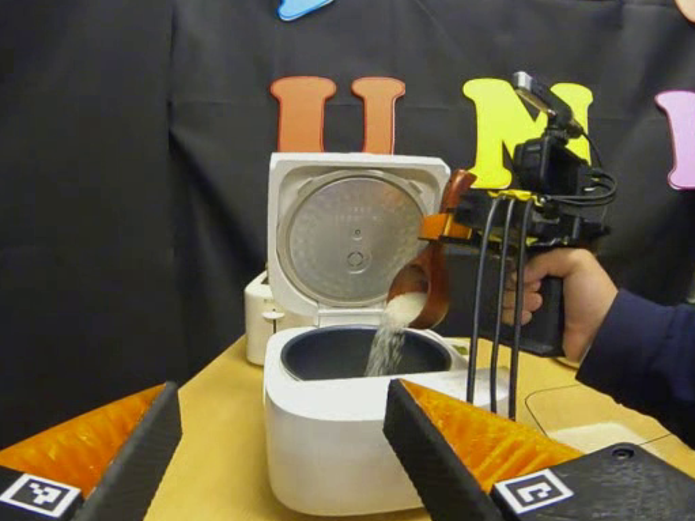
Query: depth from camera for the point at [310, 433]
(in millimeters) Leave out the unit.
Result: 306
Query: Say whether the point at [245, 486] sits closer to the lens than the point at [616, 173] does. (yes/no)
Result: yes
Query: Depth of the point at [302, 304] from the viewer in millimeters? Leave out the unit.
Result: 543
Query: What's the straight distance from the point at [302, 304] over to the point at [310, 433] in millimeters? Leave out the unit.
Result: 254
Query: Estimate the camera's range to the point at [287, 174]. (in millimeters) Leave out the unit.
Result: 470
Query: Give me the range from the camera to the point at [244, 486]. (in millimeters) Leave out the unit.
Result: 395
